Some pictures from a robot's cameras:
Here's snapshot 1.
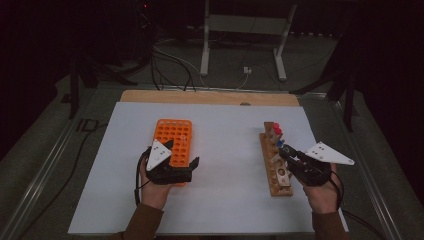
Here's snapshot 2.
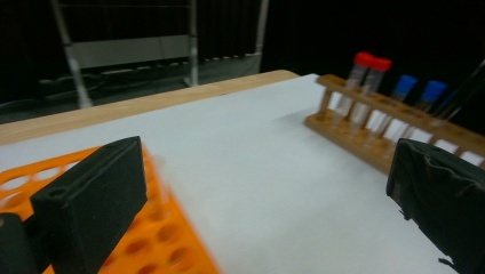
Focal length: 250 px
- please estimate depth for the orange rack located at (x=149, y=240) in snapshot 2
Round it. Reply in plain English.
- It's 0.18 meters away.
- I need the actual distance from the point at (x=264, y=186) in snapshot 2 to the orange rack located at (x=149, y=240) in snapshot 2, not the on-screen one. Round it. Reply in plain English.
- Straight line: 0.15 meters.
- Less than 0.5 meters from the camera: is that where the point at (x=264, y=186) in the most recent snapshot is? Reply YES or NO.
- YES
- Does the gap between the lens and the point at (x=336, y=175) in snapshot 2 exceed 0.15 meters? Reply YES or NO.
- YES
